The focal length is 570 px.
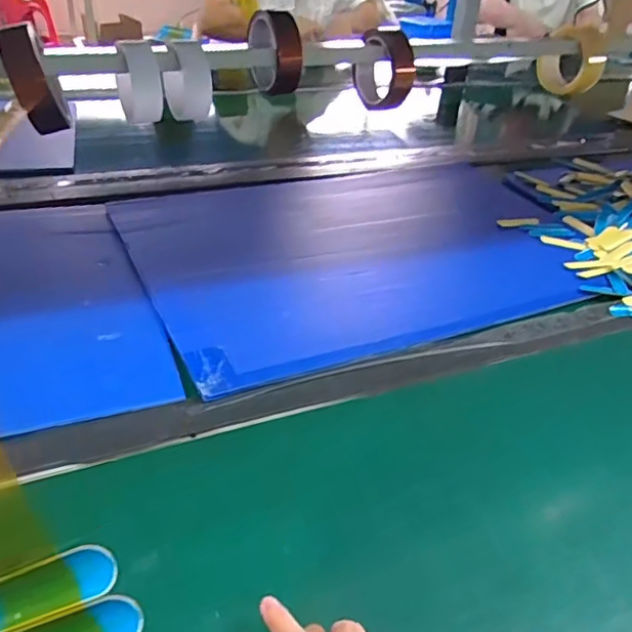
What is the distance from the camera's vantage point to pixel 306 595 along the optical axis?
0.339 m

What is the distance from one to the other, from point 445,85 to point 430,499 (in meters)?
1.372

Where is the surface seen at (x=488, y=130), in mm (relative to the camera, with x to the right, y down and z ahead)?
(675, -727, 2251)

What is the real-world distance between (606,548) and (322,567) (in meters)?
0.192

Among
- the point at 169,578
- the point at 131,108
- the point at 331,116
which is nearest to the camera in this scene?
the point at 169,578

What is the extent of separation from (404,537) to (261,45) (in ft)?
1.977

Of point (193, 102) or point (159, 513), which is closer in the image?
point (159, 513)

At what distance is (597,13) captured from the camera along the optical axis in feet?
6.825

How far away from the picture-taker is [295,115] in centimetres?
195.0

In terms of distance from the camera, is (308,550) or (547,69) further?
(547,69)

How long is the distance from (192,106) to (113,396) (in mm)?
361

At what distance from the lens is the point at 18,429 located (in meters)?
0.402

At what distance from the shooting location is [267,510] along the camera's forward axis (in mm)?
379

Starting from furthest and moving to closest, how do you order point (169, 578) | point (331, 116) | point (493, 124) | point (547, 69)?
point (493, 124) → point (331, 116) → point (547, 69) → point (169, 578)

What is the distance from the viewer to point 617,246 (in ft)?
2.398

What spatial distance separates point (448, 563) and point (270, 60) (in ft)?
1.910

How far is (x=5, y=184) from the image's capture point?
74.3 cm

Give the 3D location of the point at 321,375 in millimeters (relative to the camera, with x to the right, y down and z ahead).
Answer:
(4, 51, 488)

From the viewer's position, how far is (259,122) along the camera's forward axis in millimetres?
1898

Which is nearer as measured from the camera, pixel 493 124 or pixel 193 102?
pixel 193 102

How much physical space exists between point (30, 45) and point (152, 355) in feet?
1.029

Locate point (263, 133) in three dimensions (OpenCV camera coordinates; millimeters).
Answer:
(-178, -620, 1951)

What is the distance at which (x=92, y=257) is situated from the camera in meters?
0.638
